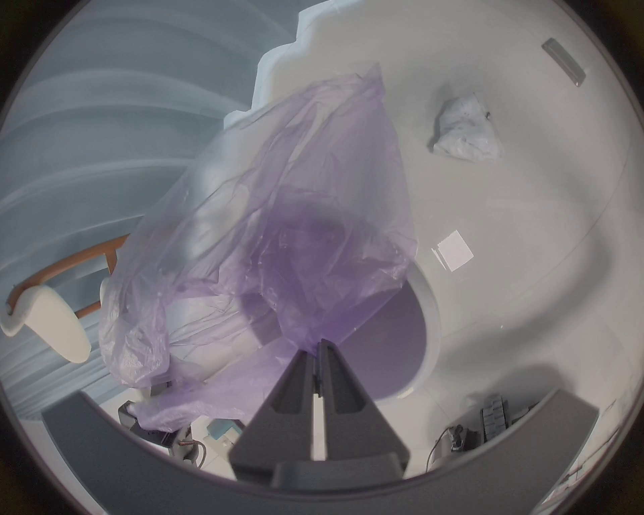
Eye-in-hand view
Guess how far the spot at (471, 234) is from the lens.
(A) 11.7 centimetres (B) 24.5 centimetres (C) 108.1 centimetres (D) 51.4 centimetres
(B)
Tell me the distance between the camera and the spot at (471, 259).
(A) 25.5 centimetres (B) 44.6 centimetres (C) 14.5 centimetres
(A)
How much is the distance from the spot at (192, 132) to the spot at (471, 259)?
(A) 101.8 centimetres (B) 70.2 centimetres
(B)
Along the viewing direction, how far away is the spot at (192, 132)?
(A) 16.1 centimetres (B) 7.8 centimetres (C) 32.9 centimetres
(C)
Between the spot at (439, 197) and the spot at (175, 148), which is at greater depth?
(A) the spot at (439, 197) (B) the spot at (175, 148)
(B)
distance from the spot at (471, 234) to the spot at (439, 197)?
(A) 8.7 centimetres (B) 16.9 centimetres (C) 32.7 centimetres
(A)
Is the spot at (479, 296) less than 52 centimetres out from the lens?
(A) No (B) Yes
(B)
